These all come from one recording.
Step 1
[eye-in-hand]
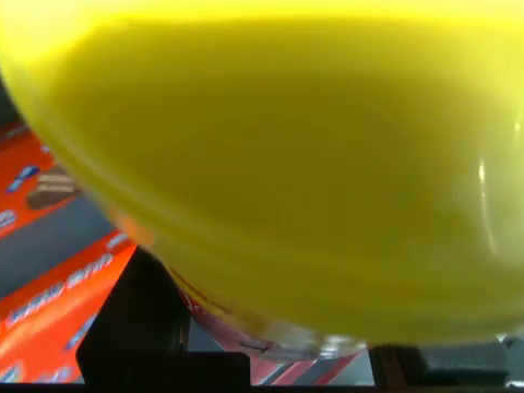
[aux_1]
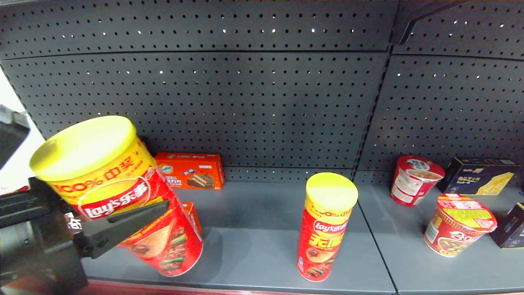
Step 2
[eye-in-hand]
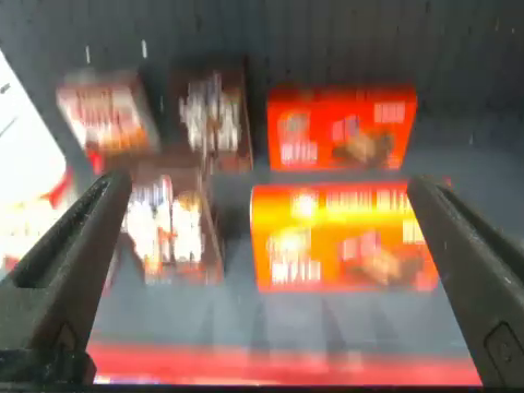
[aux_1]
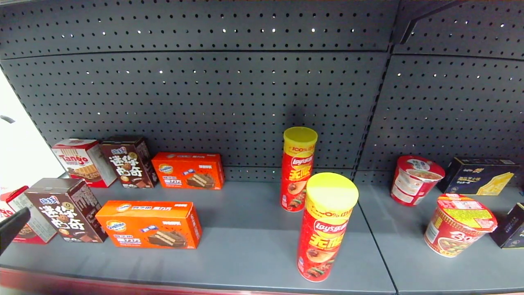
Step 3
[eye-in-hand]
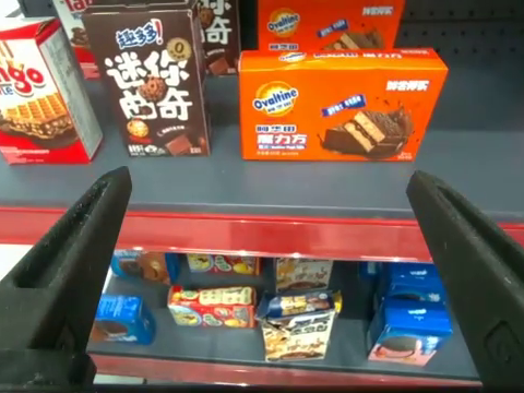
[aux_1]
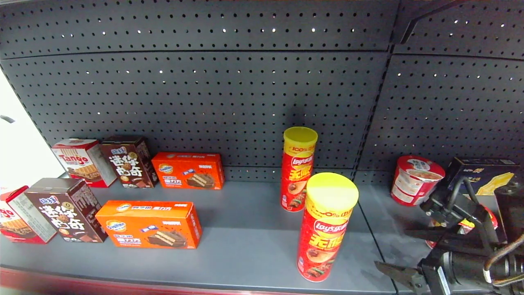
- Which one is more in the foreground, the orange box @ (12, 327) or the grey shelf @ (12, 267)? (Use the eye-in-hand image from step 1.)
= orange box
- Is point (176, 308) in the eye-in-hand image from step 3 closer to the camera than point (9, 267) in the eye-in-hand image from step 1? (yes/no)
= no
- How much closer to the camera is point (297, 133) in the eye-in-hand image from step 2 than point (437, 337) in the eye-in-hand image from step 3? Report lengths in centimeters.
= 9.4
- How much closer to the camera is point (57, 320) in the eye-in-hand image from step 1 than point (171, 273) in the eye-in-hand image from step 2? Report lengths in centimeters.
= 16.2
